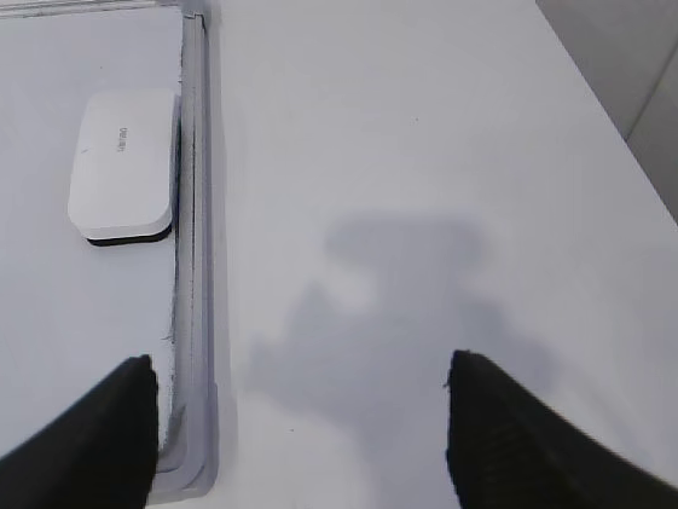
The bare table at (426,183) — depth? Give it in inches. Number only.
16.6
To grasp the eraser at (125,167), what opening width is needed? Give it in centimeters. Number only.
6.4
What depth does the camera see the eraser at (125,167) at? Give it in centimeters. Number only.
37.6
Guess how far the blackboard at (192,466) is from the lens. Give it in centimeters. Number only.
28.9
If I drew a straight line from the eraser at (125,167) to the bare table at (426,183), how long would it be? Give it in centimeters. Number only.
20.4
